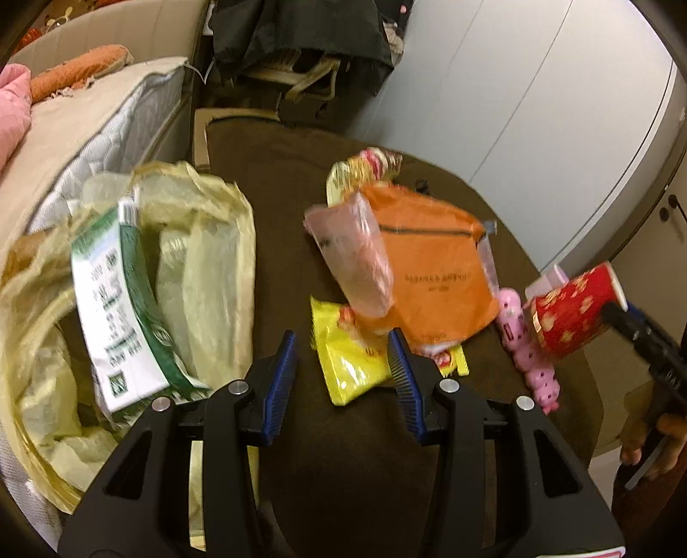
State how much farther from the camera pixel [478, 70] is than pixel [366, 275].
about 473 mm
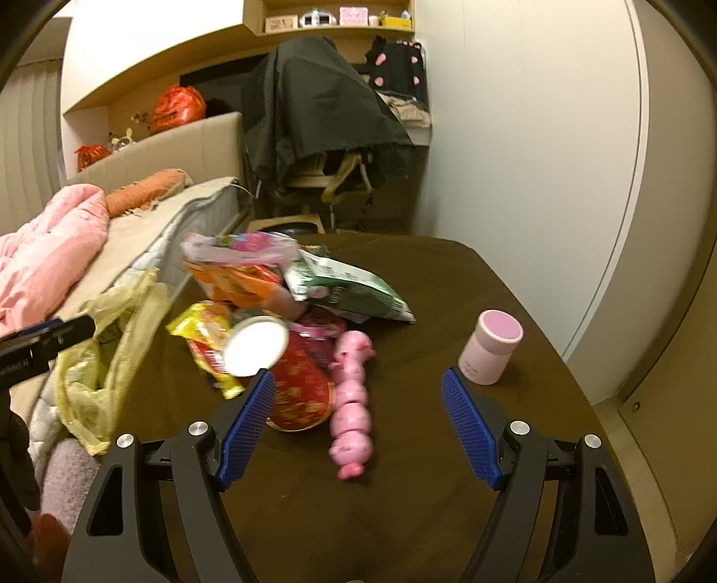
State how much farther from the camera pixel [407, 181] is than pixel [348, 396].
about 1455 mm
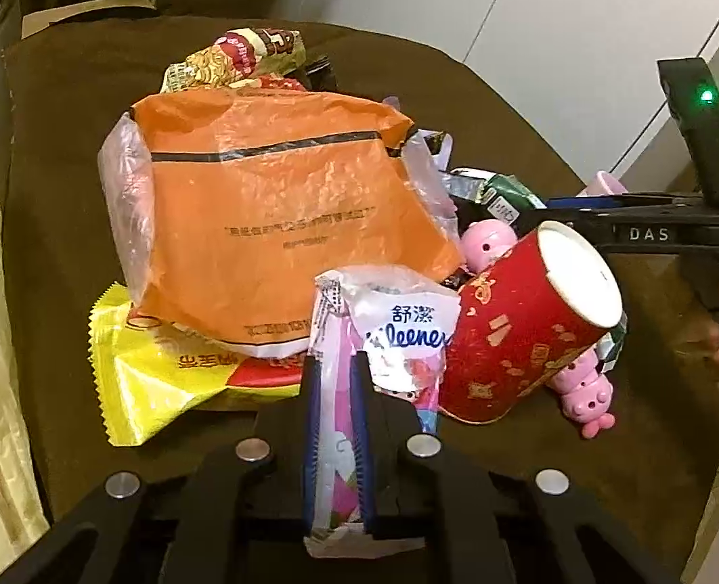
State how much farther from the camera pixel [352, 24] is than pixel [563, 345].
about 853 mm
